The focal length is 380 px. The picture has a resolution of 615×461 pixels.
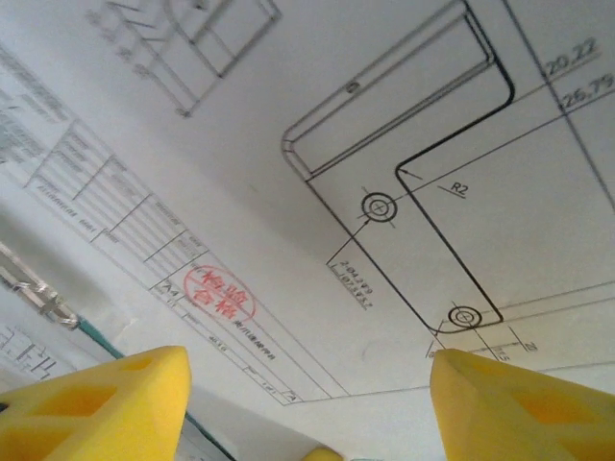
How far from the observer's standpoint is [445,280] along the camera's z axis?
87 millimetres

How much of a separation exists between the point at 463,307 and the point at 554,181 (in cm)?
3.6

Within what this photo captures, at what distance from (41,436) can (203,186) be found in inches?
2.33

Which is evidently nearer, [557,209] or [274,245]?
[557,209]

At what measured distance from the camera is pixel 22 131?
107 mm

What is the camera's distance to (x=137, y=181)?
10.3 cm

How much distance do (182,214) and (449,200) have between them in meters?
0.070

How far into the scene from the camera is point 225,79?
0.077m

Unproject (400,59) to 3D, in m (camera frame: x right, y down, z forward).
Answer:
(0.016, -0.029, 0.063)

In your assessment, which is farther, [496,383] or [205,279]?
[205,279]

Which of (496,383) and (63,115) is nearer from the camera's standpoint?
(496,383)

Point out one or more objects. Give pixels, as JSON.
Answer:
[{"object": "clip", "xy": [30, 288]}]

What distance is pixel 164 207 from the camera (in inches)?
4.16

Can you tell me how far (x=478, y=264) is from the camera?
8.1 cm

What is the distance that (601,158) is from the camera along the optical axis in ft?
0.201

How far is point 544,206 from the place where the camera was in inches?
2.71

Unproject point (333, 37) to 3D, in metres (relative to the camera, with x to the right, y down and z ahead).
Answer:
(0.005, -0.033, 0.065)

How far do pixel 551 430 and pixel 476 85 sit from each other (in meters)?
0.056
